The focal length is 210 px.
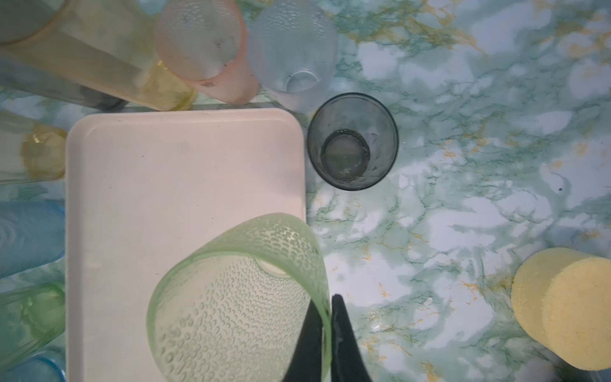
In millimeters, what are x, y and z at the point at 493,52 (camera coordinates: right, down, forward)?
(196, -144, 246)

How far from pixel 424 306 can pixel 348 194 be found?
14.5cm

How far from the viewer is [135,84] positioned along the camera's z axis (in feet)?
0.59

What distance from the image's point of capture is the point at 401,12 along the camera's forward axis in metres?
0.25

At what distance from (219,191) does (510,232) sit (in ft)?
1.10

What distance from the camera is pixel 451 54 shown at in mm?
247

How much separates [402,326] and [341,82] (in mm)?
271

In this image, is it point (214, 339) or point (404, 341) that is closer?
point (214, 339)

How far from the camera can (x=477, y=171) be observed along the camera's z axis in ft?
0.80

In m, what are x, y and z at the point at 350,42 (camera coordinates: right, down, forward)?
(0.032, -0.156, 0.250)

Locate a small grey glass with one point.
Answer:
(353, 142)

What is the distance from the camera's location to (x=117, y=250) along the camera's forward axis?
0.805 ft

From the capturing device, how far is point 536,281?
21.8 cm

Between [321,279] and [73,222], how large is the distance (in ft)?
1.06

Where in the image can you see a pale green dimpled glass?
[238,314]

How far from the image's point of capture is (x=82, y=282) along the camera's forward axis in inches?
9.62

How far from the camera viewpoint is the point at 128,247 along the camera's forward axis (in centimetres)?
24.5

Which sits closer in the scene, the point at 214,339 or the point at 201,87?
the point at 214,339

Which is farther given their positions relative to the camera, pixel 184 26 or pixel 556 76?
pixel 556 76
